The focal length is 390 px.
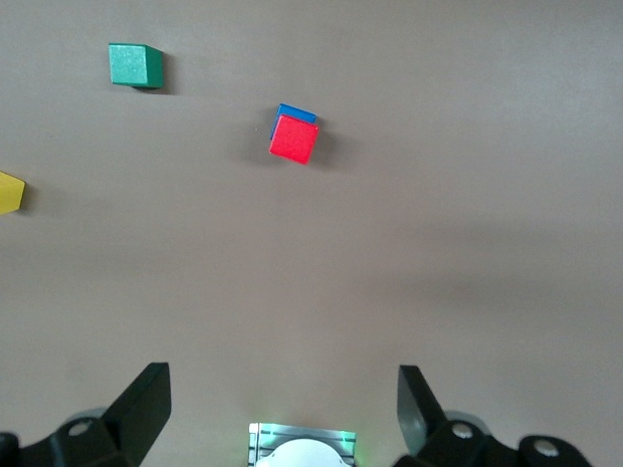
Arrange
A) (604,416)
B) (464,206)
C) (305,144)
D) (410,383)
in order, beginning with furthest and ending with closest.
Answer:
(604,416) > (464,206) > (305,144) > (410,383)

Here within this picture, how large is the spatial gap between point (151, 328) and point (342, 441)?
403mm

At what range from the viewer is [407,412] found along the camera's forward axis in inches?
5.25

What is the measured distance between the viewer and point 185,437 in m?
0.73

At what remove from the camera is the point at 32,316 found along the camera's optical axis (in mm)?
667

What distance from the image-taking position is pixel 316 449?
2.251 ft

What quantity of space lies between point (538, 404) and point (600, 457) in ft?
0.56

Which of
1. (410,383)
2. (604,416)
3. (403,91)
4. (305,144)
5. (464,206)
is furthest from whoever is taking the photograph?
(604,416)

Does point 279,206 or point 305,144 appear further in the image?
point 279,206

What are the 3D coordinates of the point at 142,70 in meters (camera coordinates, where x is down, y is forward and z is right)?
(-0.211, 0.502, -0.219)

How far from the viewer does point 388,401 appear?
0.69 metres

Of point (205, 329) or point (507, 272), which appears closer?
point (507, 272)

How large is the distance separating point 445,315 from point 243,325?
0.34 meters

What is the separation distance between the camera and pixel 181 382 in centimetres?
69.4

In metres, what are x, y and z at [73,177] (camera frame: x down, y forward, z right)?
(-0.087, 0.595, -0.365)

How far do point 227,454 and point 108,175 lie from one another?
0.55 m

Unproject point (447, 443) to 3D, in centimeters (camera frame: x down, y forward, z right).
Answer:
(5.5, 10.0, 3.5)

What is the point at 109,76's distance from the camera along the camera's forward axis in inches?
21.73

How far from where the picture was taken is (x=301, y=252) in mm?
616

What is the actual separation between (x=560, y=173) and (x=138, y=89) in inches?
24.66

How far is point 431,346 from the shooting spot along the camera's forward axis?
25.76 inches

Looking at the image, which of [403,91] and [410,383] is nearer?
[410,383]
